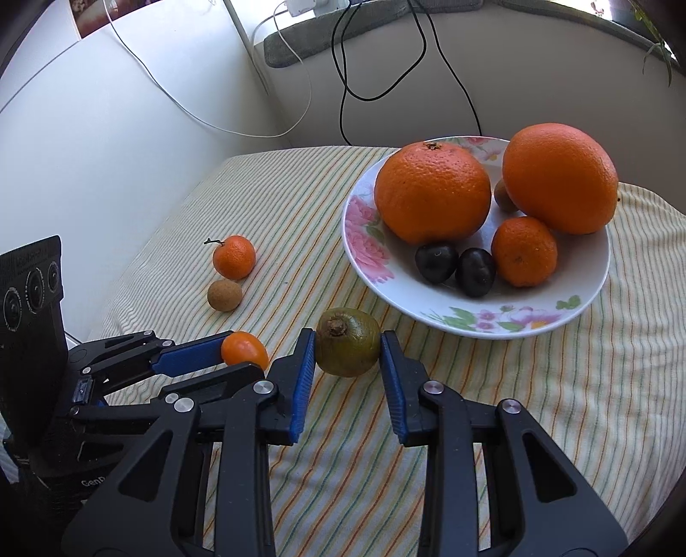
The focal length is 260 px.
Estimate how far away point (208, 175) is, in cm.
40.9
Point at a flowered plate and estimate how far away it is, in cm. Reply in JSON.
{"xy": [508, 312], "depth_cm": 10.6}
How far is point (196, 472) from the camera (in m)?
0.048
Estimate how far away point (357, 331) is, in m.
0.108
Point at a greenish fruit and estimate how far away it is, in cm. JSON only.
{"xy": [348, 335], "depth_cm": 10.7}
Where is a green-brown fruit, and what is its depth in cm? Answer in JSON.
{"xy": [225, 294], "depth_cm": 18.0}
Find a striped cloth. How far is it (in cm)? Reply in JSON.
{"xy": [320, 482], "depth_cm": 9.8}
